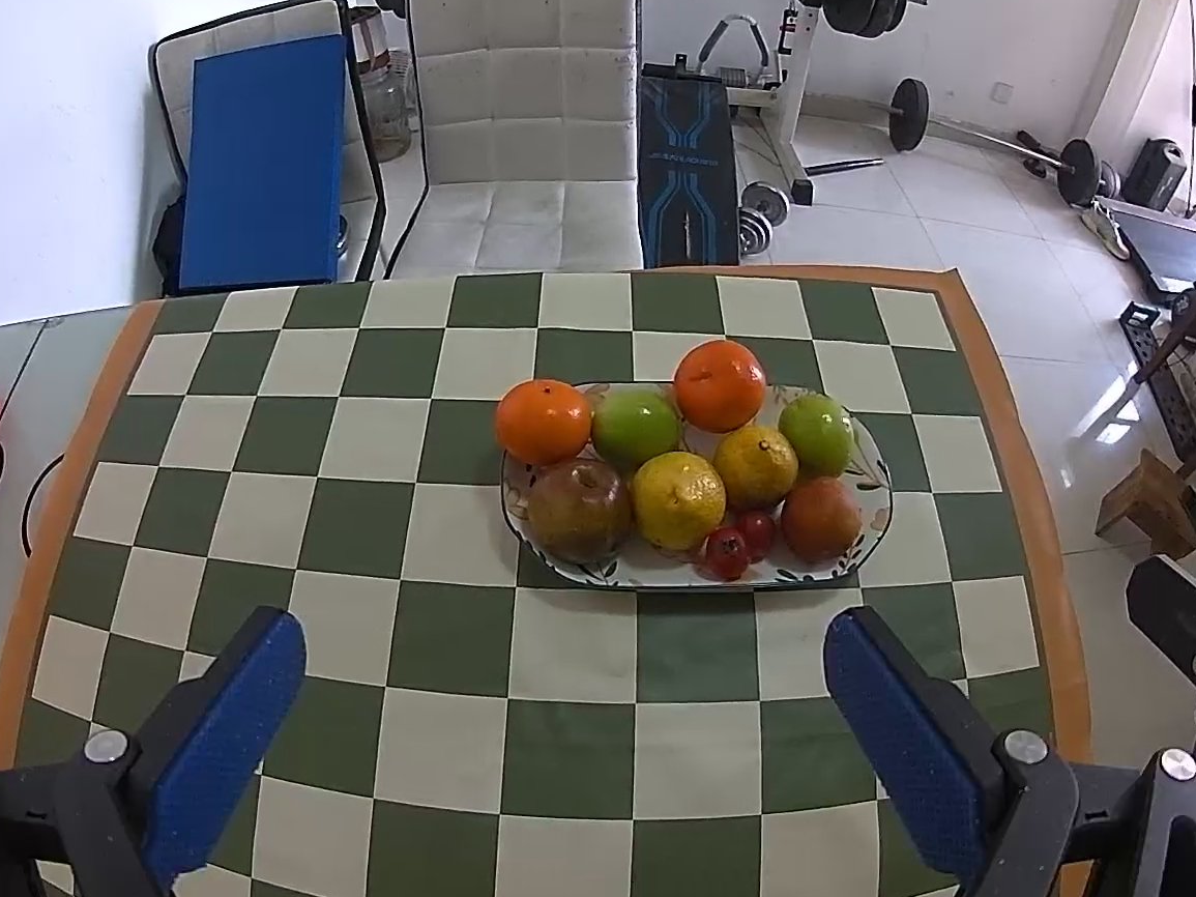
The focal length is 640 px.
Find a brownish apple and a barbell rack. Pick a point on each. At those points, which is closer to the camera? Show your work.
Brownish apple: at (577, 511), depth: about 37.2 cm
Barbell rack: at (815, 0), depth: about 145.8 cm
Compare the depths: 37.2 < 145.8
Closer: brownish apple
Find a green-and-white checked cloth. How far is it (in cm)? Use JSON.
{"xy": [450, 704], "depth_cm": 36.8}
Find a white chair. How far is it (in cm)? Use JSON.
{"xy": [524, 126], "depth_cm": 106.1}
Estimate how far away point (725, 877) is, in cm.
30.1
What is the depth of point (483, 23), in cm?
91.6
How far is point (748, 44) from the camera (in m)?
1.827
